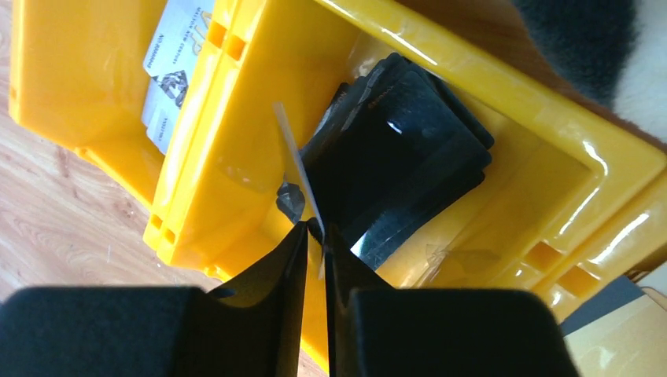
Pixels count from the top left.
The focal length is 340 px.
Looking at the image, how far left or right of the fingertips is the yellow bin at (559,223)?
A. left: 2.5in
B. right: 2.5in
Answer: B. right: 2.5in
